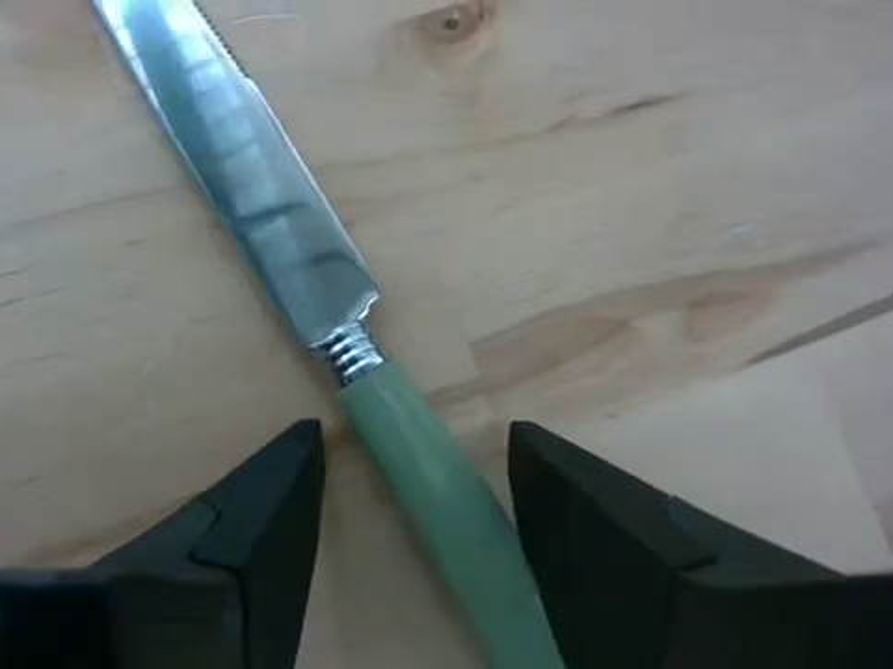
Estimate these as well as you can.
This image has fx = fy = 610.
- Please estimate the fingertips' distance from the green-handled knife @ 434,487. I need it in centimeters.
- 1.2 centimeters.
